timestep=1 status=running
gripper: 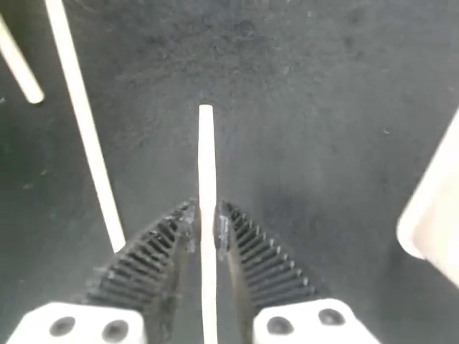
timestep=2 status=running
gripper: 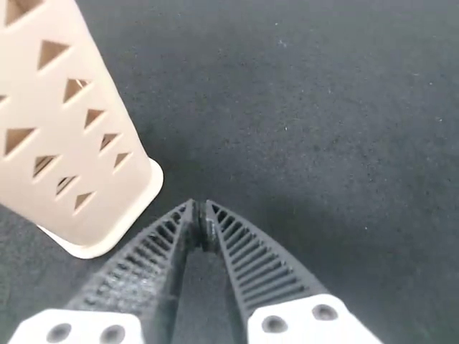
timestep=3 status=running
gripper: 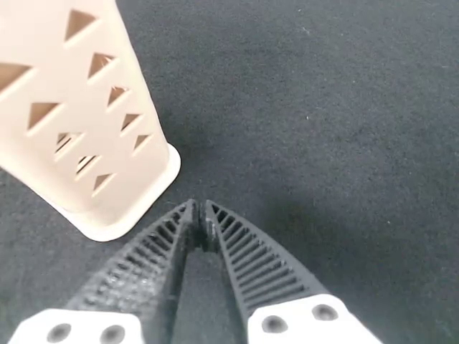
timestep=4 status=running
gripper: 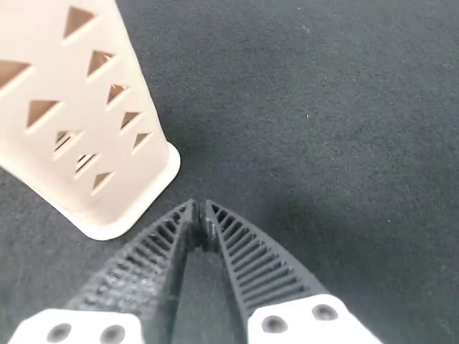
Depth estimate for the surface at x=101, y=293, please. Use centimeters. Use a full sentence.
As far as I can tell, the surface at x=101, y=293 is 8.4 centimeters from the camera.
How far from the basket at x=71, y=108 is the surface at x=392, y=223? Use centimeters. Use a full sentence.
Measured in 3D, the distance from the surface at x=392, y=223 to the basket at x=71, y=108 is 15.8 centimeters.
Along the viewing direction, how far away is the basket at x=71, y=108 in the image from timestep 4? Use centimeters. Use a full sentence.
The depth of the basket at x=71, y=108 in the image from timestep 4 is 11.3 centimeters.
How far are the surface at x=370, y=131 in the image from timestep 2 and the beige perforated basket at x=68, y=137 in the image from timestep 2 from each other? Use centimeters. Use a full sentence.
Measured in 3D, the distance from the surface at x=370, y=131 in the image from timestep 2 to the beige perforated basket at x=68, y=137 in the image from timestep 2 is 17.3 centimeters.
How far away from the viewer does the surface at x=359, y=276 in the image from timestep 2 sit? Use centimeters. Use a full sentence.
As far as I can tell, the surface at x=359, y=276 in the image from timestep 2 is 16.3 centimeters from the camera.
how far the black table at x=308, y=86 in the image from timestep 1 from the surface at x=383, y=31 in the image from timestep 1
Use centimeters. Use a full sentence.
The black table at x=308, y=86 in the image from timestep 1 and the surface at x=383, y=31 in the image from timestep 1 sit about 4.6 centimeters from each other.
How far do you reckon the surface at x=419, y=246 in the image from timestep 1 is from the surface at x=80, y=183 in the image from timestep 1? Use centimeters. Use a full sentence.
distance from the surface at x=419, y=246 in the image from timestep 1 to the surface at x=80, y=183 in the image from timestep 1 is roughly 20.0 centimeters
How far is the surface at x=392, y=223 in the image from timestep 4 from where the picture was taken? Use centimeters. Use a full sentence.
Along the camera's viewing axis, the surface at x=392, y=223 in the image from timestep 4 is 16.9 centimeters out.
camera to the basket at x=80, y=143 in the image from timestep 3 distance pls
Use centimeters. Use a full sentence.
The picture puts the basket at x=80, y=143 in the image from timestep 3 at a depth of 12.4 centimeters.
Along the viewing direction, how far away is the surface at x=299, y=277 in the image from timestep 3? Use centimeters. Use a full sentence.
The surface at x=299, y=277 in the image from timestep 3 has a depth from the camera of 8.9 centimeters.
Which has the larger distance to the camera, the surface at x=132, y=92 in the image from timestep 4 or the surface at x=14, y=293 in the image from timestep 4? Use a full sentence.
Between the surface at x=132, y=92 in the image from timestep 4 and the surface at x=14, y=293 in the image from timestep 4, the one lying at greater depth is the surface at x=14, y=293 in the image from timestep 4.
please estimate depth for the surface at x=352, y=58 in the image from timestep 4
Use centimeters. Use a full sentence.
The range from the camera to the surface at x=352, y=58 in the image from timestep 4 is 22.8 centimeters.
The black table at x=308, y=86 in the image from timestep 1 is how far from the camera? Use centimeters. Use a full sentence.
From where the picture was taken, the black table at x=308, y=86 in the image from timestep 1 is about 17.2 centimeters away.
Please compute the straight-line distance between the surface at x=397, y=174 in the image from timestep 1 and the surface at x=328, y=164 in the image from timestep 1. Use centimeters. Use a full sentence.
The surface at x=397, y=174 in the image from timestep 1 and the surface at x=328, y=164 in the image from timestep 1 are 4.3 centimeters apart.
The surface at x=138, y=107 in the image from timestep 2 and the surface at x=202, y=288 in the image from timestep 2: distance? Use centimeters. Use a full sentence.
The distance separating the surface at x=138, y=107 in the image from timestep 2 and the surface at x=202, y=288 in the image from timestep 2 is roughly 13.3 centimeters.
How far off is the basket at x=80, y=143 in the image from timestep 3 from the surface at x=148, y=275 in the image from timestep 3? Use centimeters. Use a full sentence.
Measured in 3D, the distance from the surface at x=148, y=275 in the image from timestep 3 to the basket at x=80, y=143 in the image from timestep 3 is 6.1 centimeters.
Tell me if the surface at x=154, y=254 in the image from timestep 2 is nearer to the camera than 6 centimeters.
No.
